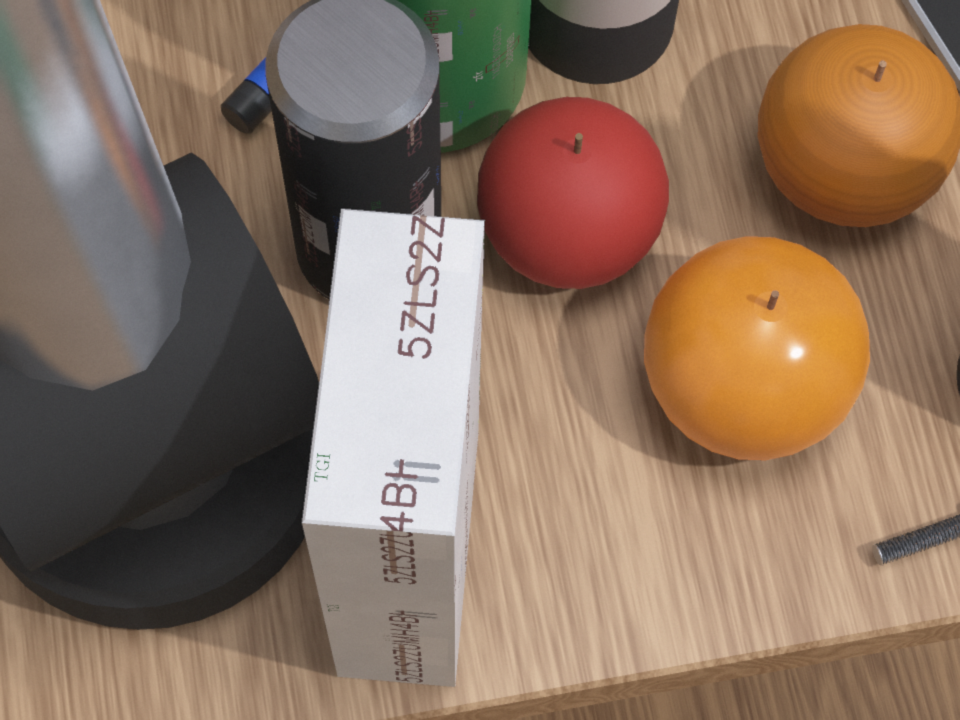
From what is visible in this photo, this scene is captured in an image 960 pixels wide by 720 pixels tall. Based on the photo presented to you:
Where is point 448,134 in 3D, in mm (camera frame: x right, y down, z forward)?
(-11, -82, 739)

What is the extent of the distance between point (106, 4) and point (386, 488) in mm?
325

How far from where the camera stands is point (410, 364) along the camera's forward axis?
0.542 m

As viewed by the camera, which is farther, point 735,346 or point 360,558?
point 735,346

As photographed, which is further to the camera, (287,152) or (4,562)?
(4,562)

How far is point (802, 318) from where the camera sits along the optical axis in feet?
2.161

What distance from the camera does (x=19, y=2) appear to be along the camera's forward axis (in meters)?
0.482

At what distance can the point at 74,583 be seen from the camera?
658 millimetres

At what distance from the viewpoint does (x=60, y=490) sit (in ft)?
1.916

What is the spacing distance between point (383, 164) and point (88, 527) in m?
0.142

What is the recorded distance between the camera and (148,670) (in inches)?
26.87

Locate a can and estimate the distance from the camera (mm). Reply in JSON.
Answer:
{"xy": [353, 120], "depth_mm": 610}

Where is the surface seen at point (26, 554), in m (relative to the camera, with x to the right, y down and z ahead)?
(-0.132, 0.057, 0.596)

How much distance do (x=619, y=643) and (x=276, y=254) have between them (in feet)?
0.617

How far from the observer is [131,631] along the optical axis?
688mm

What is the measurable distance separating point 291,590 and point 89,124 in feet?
0.739

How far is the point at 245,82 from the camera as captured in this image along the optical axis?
0.752 m
